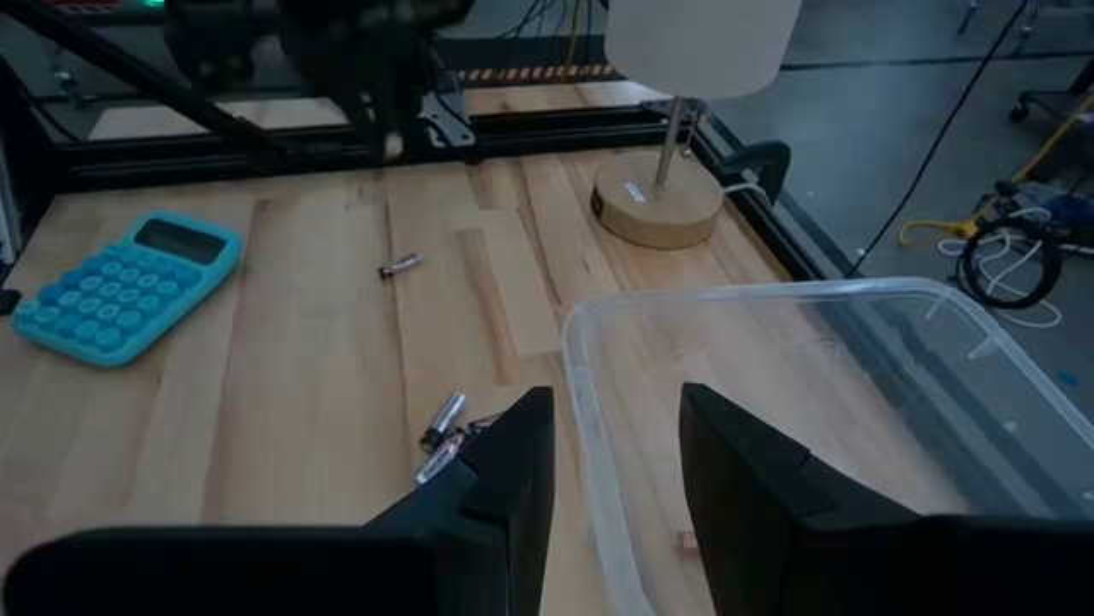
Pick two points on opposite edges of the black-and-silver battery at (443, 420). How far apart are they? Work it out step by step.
Physical size ≈ 5.0 cm
Endpoints: (424, 450), (462, 393)
Size in pixels = √((462 - 424)² + (450 - 393)²) = 69 px
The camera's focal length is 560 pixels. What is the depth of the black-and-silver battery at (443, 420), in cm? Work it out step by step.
Depth = focal length × physical size / size in pixels = 560 × 5.0 / 69 = 40.6 cm
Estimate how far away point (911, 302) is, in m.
0.34
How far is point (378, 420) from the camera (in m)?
0.42
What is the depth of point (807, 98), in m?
2.85
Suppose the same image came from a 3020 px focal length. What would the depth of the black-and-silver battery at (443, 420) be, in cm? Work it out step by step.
Depth = focal length × physical size / size in pixels = 3020 × 5.0 / 69 = 218.8 cm
